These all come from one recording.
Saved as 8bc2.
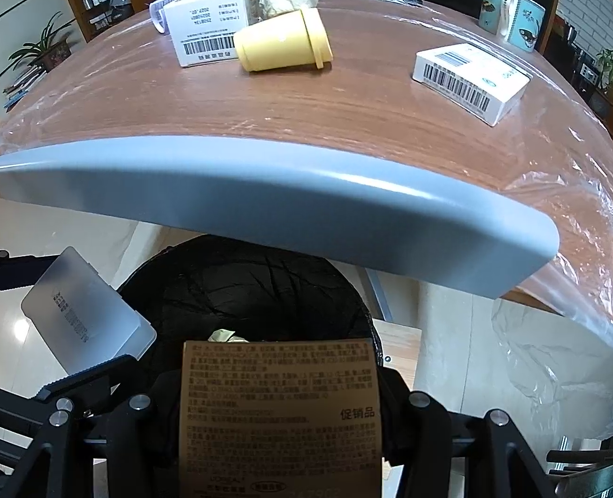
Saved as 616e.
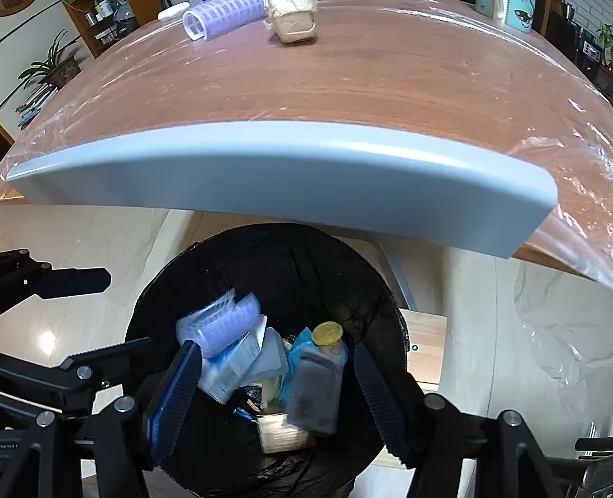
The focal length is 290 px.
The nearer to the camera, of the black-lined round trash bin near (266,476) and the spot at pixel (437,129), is the spot at pixel (437,129).
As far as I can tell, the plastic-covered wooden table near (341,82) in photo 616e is 0.12 metres from the camera.
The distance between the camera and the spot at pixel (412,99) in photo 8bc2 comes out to 0.12 metres.
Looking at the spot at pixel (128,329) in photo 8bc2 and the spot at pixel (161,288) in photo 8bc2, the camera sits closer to the spot at pixel (128,329) in photo 8bc2.
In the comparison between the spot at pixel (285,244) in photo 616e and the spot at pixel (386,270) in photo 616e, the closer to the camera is the spot at pixel (285,244) in photo 616e.
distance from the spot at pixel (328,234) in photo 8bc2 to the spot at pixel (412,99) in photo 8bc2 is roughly 0.09 metres
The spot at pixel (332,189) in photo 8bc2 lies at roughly 0.07 metres from the camera.
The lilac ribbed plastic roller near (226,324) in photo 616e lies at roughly 0.27 metres from the camera.
